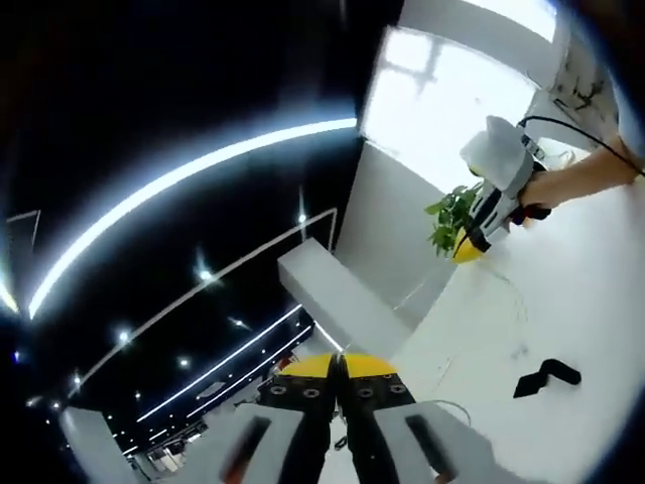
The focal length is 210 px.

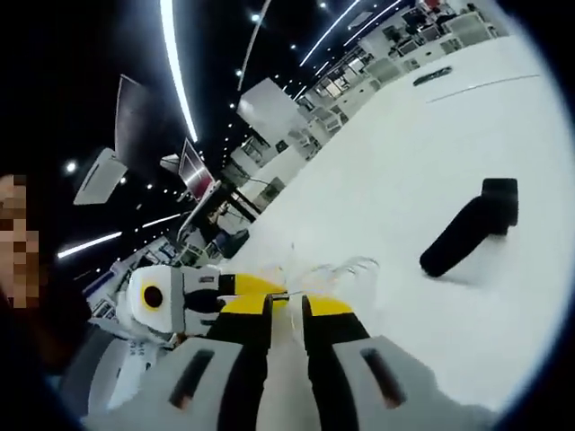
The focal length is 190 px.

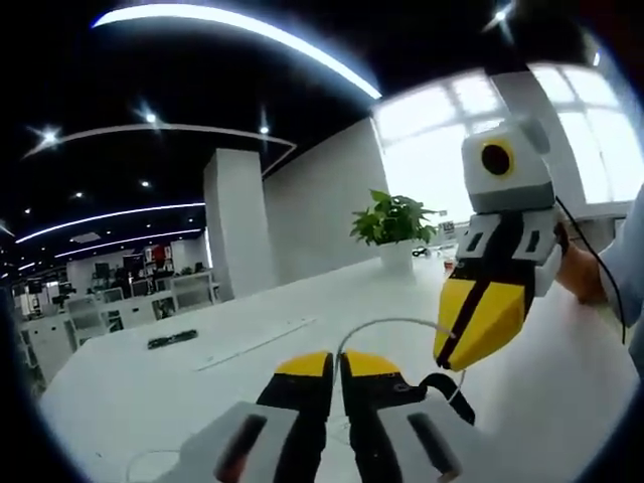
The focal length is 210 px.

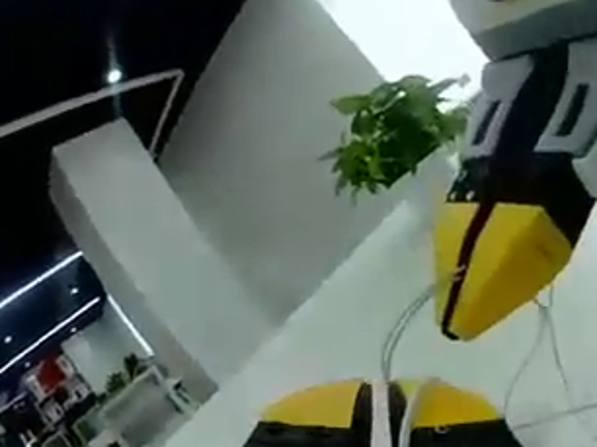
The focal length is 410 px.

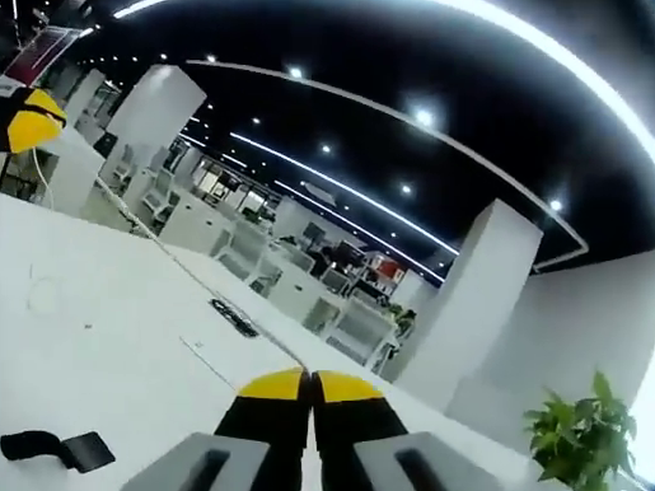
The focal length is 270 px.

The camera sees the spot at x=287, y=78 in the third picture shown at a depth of 1.70 m.
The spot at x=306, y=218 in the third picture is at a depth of 3.26 m.
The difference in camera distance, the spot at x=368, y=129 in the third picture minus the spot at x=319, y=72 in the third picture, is 0.71 m.
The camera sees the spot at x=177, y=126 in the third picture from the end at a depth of 1.63 m.
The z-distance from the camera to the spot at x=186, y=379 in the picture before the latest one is 2.84 m.
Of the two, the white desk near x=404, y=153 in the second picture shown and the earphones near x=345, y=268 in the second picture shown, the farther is the white desk.
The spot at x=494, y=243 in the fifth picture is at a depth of 2.47 m.
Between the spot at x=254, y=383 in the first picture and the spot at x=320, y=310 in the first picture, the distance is 3.97 m.
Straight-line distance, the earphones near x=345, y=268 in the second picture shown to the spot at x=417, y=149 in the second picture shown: 0.18 m.
